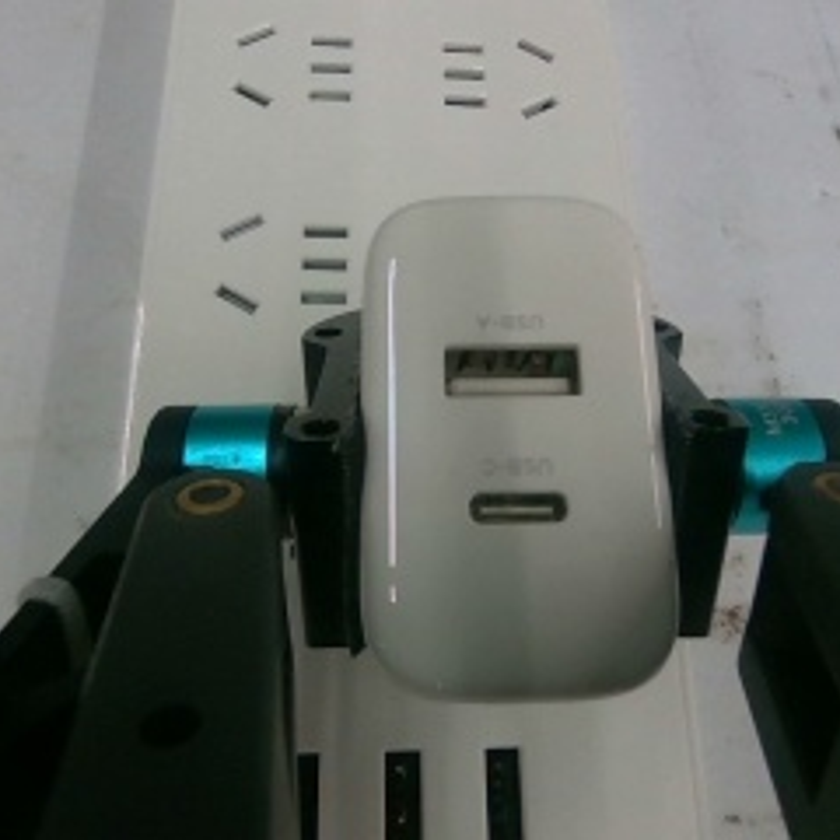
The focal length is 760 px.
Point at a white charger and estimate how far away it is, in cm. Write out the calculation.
Pixel: (519, 547)
Edge pixels: (519, 201), (519, 698)
Apparent span = 698 - 201 = 497 px
Physical span ≈ 5.8 cm
Depth = focal length · physical span / apparent span = 760 · 5.8 / 497 = 8.9 cm
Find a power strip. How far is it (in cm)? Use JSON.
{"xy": [355, 110], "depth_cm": 14.0}
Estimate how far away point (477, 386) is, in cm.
8.7
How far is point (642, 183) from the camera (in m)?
0.176
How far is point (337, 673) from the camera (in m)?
0.108
